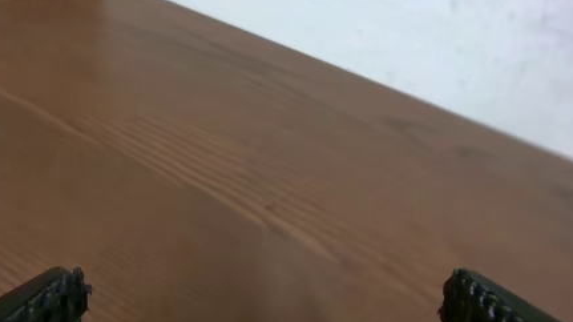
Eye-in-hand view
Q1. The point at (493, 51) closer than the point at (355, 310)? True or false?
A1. false

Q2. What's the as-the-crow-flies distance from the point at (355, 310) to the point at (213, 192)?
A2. 14.2 cm

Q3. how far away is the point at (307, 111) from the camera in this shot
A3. 50.1 cm

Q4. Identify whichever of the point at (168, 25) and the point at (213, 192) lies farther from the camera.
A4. the point at (168, 25)

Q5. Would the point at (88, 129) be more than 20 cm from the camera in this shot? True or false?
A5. true

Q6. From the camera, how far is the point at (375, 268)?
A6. 33.8 cm

